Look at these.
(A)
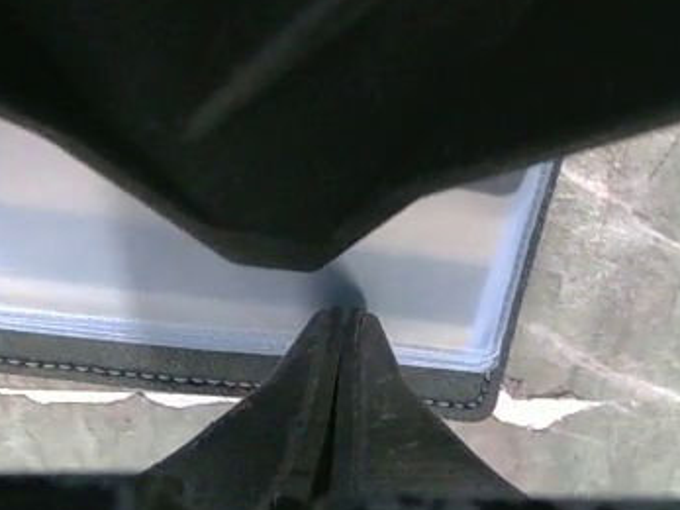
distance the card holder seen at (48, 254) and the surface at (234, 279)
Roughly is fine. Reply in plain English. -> Estimated: 3 centimeters.
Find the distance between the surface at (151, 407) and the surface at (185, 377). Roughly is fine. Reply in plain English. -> I'd say 1 centimeter.
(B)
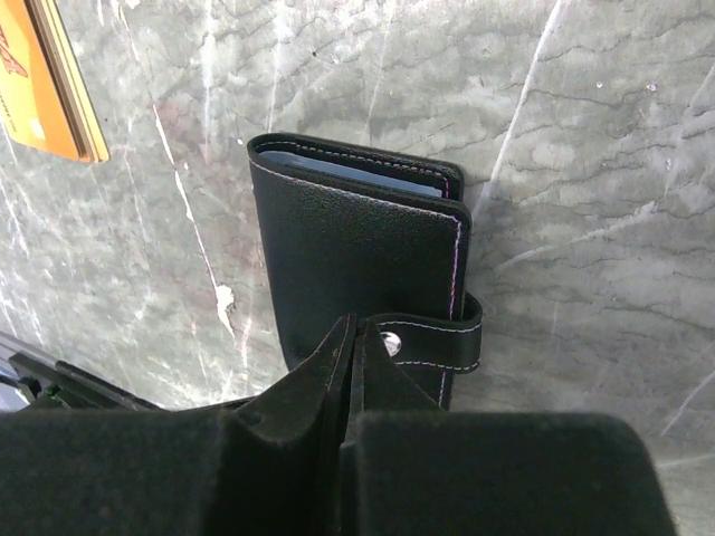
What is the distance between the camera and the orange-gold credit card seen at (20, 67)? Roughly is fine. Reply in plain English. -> Looks like 21 centimeters.
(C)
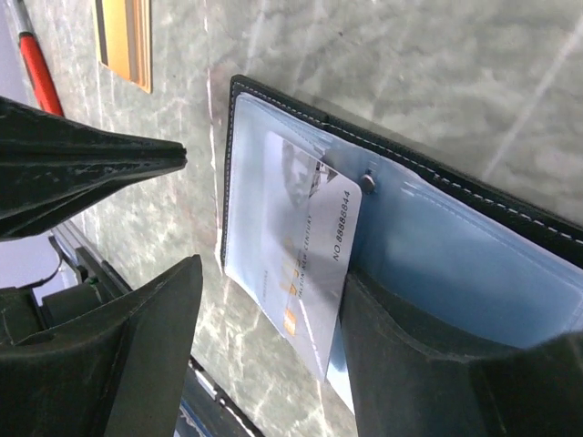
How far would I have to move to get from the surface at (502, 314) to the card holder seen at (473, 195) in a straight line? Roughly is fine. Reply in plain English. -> About 3 centimeters apart.
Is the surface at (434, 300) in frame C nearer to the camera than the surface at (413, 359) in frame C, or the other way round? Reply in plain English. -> The surface at (413, 359) in frame C is closer.
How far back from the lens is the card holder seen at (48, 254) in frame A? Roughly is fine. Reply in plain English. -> That's 15 centimeters.
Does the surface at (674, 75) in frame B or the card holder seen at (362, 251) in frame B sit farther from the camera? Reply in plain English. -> The card holder seen at (362, 251) in frame B lies farther out.
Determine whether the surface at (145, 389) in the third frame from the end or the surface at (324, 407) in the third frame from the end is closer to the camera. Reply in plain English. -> The closer one is the surface at (324, 407) in the third frame from the end.
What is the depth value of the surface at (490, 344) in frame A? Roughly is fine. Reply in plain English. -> 16 centimeters, roughly.
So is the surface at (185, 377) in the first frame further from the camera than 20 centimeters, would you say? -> no
